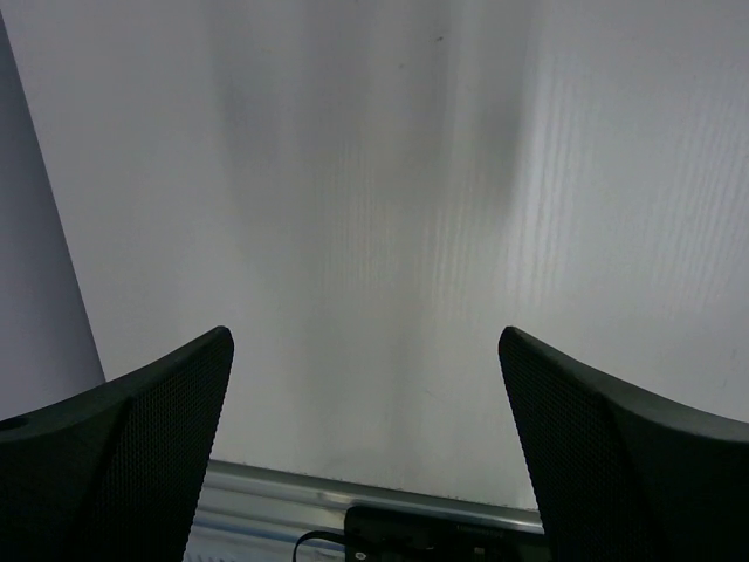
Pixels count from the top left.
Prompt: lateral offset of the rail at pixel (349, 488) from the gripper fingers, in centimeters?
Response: 1.6 centimeters to the left

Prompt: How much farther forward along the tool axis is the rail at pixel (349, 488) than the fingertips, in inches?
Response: Approximately 0.7 inches

